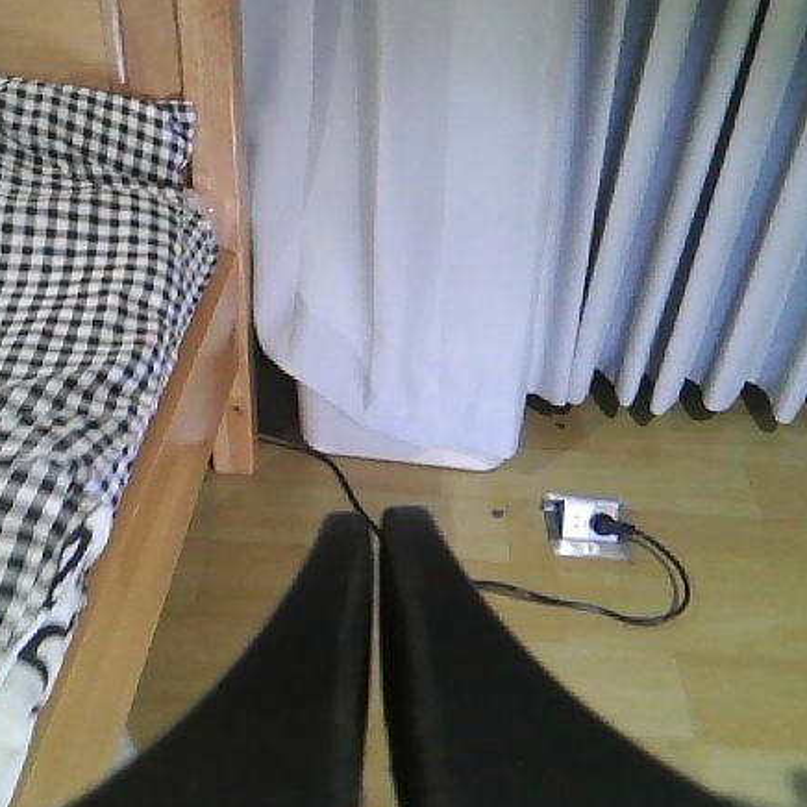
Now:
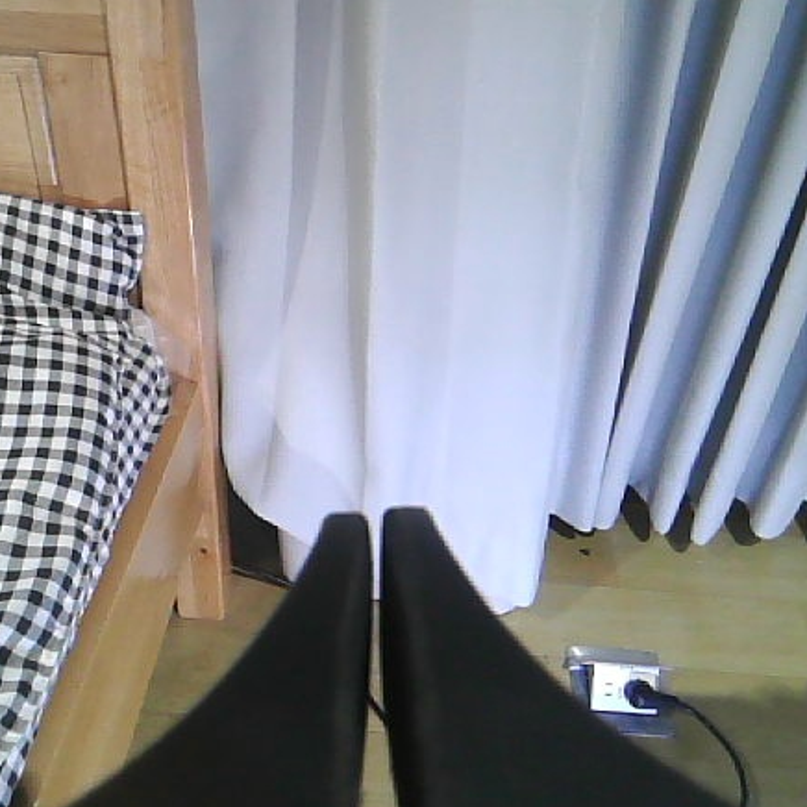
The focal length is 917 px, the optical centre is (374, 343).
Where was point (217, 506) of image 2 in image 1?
[248, 369]
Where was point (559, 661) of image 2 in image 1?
[536, 504]
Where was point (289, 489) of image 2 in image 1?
[310, 349]
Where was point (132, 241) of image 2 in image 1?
[185, 127]
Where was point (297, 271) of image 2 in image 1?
[316, 162]
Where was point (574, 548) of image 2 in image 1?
[551, 423]
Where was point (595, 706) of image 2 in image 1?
[566, 534]
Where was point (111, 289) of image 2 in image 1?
[169, 165]
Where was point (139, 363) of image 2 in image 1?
[193, 224]
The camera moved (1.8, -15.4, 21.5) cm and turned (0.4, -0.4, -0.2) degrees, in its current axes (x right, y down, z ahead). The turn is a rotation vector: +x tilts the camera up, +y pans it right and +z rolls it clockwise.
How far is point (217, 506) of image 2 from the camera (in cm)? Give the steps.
Match in image 1: (248, 369)
Lens distortion: small
Corrected for the turn = (248, 369) rotated by (-0.4, 0.4, 0.2) degrees = (254, 375)
Parallax in y = 375 - 506 = -131 px
Pixels from centre = 375 - 343 = 32 px
Depth = (focal length * move down - pixels from centre * move ahead) / parallax = (917 * (-15.4) - 32 * 21.5) / (-131) = (-14121.8 - 688) / (-131) = -14809.8 / (-131) = 113.1 cm
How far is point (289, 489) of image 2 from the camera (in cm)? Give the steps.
Match in image 1: (310, 349)
Lens distortion: small
Corrected for the turn = (310, 349) rotated by (-0.4, 0.4, 0.2) degrees = (316, 355)
Parallax in y = 355 - 489 = -134 px
Pixels from centre = 355 - 343 = 12 px
Depth = (focal length * move down - pixels from centre * move ahead) / parallax = (917 * (-15.4) - 12 * 21.5) / (-134) = (-14121.8 - 258) / (-134) = -14379.8 / (-134) = 107.3 cm
